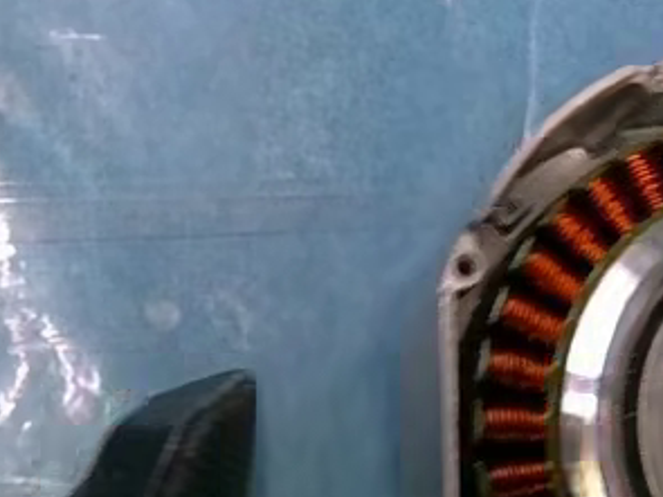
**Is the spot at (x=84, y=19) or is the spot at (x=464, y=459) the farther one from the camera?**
spot at (x=84, y=19)

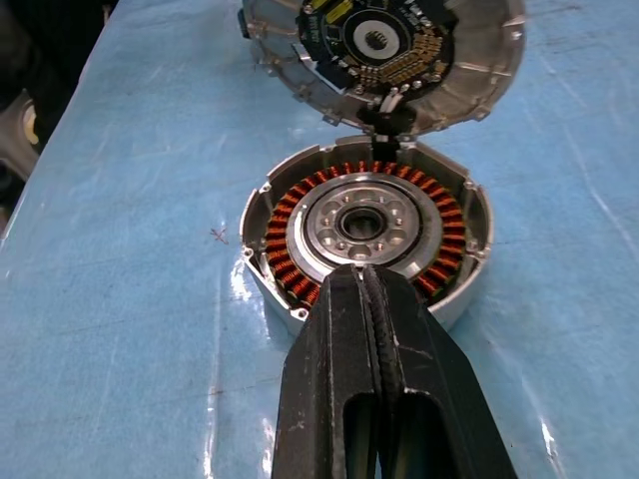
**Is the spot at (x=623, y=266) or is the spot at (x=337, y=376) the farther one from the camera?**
spot at (x=623, y=266)

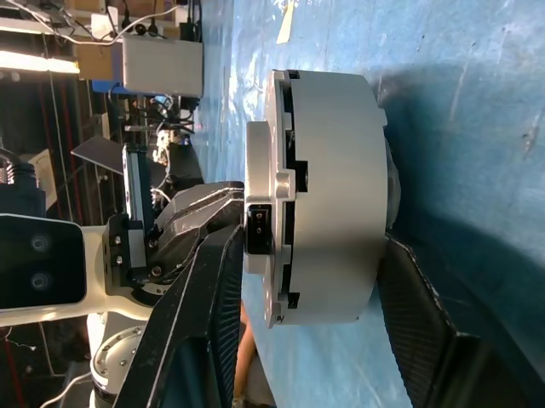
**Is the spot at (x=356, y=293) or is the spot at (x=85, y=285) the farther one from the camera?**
spot at (x=85, y=285)

